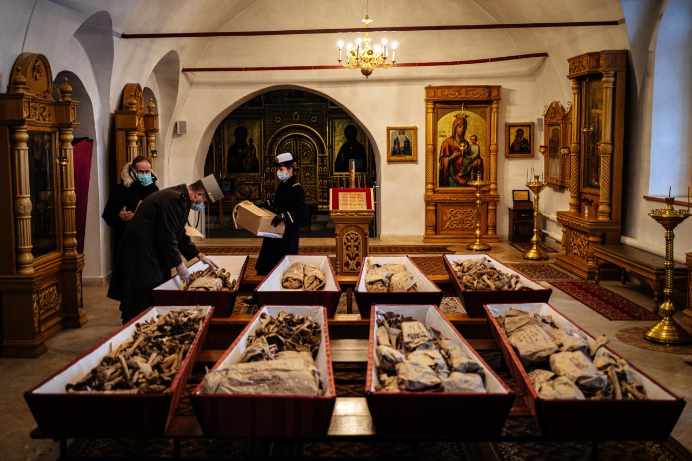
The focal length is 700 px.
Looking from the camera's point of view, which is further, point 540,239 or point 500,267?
point 540,239

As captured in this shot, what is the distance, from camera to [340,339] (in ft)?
15.6

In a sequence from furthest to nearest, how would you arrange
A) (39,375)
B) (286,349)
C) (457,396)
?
1. (39,375)
2. (286,349)
3. (457,396)

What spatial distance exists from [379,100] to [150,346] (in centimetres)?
1038

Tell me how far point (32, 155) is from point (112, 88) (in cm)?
308

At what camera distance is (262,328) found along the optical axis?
4090mm

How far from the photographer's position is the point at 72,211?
7.17 metres

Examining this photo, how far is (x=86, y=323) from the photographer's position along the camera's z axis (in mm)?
7445

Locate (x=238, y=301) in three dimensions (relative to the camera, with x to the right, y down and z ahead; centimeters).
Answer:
(-132, 87, 858)

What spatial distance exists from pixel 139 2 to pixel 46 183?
3.17m

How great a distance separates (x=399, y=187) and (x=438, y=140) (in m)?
1.20

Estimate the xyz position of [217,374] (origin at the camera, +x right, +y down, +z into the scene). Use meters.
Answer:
(-0.57, 0.64, 3.10)

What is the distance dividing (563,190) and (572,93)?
77.0 inches

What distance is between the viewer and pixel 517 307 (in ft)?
14.7

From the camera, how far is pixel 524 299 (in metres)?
4.76

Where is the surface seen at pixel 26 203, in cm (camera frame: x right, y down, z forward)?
(-287, -24, 625)

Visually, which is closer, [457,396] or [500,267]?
[457,396]

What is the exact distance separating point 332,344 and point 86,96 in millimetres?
5904

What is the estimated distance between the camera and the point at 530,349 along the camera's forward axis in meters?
3.67

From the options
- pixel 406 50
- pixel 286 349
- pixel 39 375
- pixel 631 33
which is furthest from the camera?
pixel 406 50

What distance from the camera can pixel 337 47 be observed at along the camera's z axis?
44.0 ft

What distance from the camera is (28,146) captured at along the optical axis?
6.45 m

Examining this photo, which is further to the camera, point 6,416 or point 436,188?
point 436,188
